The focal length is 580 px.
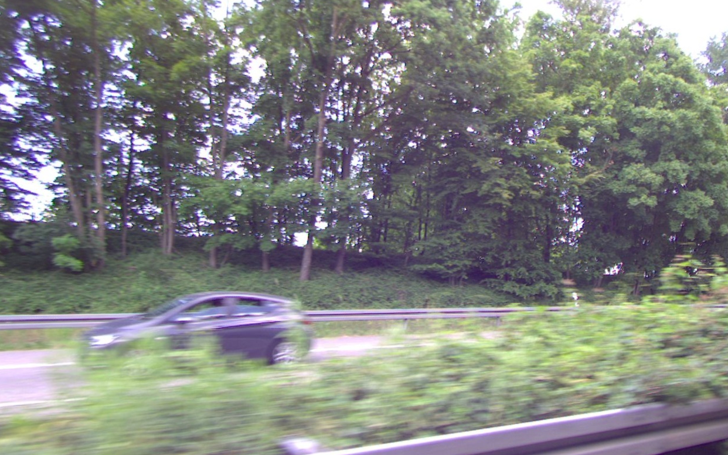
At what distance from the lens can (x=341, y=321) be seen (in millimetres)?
11677

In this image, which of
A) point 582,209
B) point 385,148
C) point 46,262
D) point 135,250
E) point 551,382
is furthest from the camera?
point 582,209

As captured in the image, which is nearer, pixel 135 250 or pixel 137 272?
pixel 137 272

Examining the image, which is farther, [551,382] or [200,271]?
[200,271]

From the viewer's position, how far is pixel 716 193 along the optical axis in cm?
2731

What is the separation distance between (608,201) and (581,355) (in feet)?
87.4

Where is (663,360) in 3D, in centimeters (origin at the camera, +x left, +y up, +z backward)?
(-174, -74, -324)

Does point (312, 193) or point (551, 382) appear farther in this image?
point (312, 193)

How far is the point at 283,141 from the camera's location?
22264 mm

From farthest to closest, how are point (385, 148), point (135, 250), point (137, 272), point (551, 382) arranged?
1. point (385, 148)
2. point (135, 250)
3. point (137, 272)
4. point (551, 382)

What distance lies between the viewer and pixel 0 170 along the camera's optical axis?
18929 millimetres

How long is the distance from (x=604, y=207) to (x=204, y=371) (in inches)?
907

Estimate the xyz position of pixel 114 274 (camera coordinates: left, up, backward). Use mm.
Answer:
(7888, -1453, -18505)

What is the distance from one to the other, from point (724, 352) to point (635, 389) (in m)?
0.91

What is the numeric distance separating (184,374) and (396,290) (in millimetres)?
13810

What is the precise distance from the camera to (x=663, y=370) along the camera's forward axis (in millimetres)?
3235

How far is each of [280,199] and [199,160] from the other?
14.1 meters

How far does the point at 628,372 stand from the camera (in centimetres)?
344

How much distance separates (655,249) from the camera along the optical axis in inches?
1160

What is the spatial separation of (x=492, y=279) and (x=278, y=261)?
972 cm

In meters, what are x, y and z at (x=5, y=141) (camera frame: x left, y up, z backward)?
(11.19, 2.54, -18.75)

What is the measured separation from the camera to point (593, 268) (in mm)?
27802

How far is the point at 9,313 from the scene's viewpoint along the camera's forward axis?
540 inches
